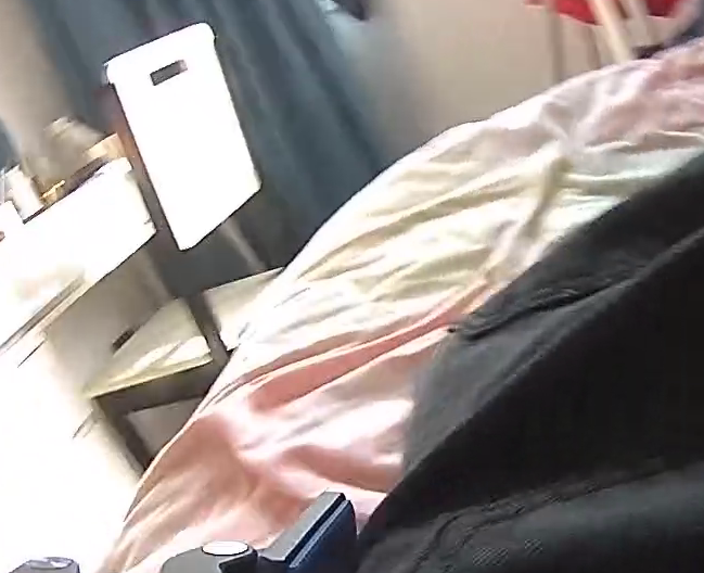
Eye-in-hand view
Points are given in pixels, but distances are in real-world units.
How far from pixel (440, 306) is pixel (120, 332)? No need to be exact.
around 158 cm
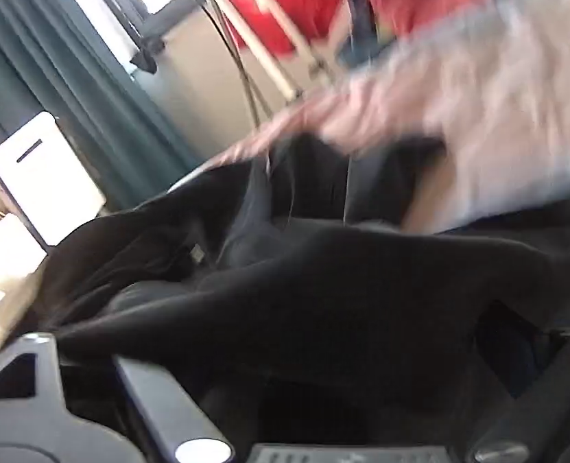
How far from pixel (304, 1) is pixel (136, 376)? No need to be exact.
around 129 cm
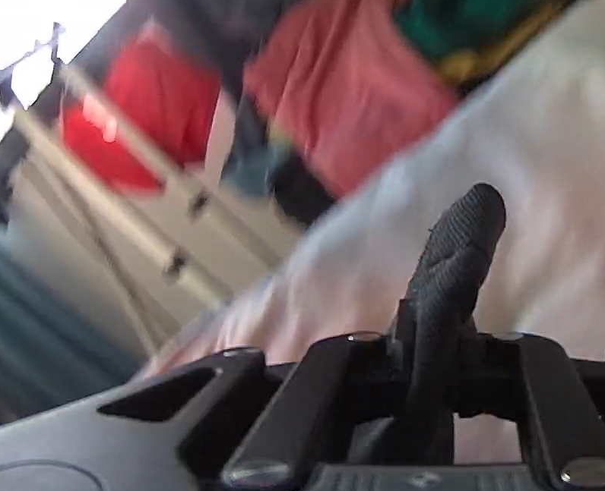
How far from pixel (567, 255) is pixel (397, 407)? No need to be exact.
around 19 cm
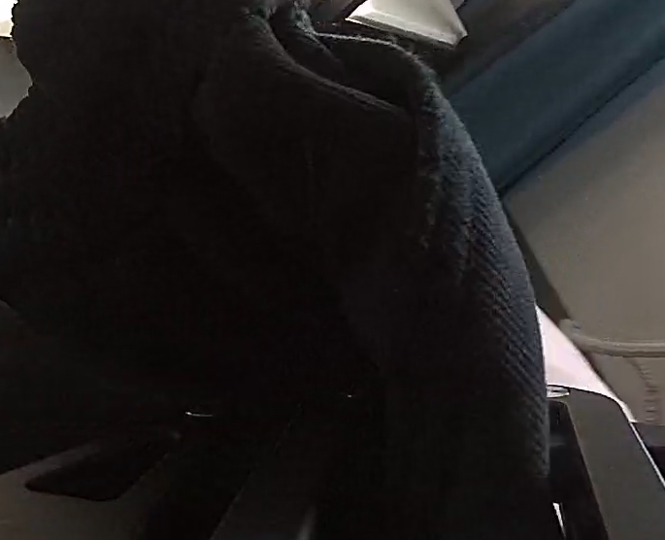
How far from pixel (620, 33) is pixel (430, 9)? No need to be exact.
around 47 cm
